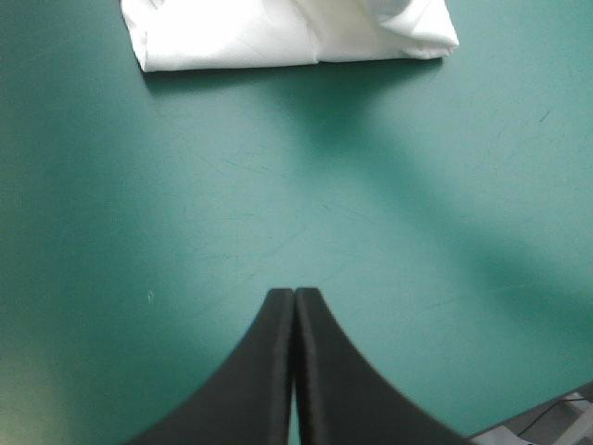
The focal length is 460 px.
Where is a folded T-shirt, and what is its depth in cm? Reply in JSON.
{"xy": [288, 31], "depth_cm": 39.5}
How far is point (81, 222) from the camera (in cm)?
33.9
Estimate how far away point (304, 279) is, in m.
0.351
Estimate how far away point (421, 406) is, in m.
0.337
